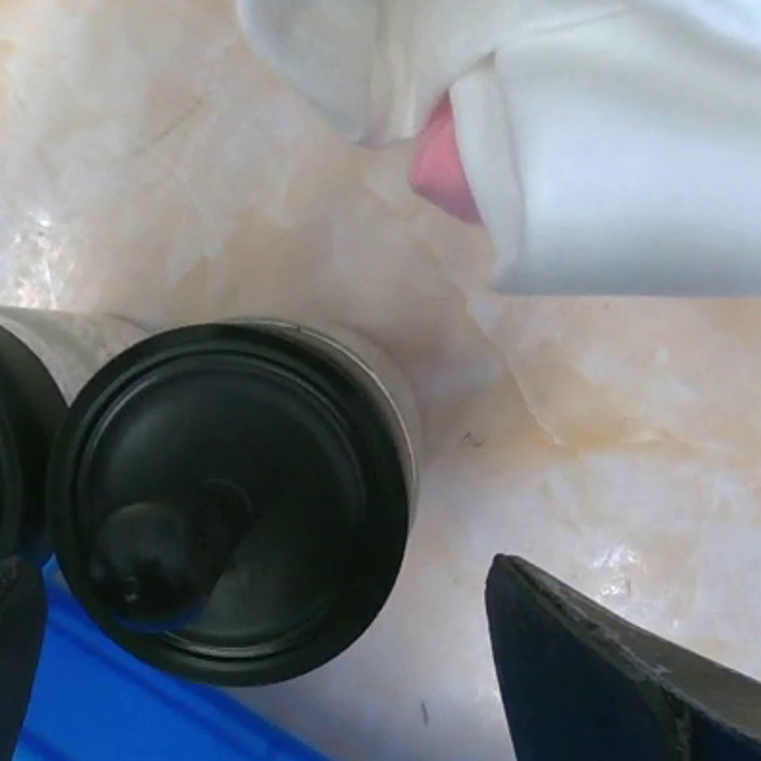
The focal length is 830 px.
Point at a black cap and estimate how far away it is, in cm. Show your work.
Location: (227, 473)
Edge pixels: (209, 324), (251, 683)
Size in the image = √((251 - 209)² + (683 - 324)²) = 361 px
True size ≈ 5.8 cm
Depth = focal length · true size / size in the image = 830 · 5.8 / 361 = 13.3 cm
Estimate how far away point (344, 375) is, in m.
0.133
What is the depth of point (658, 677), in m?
0.091
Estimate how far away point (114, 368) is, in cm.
13.6
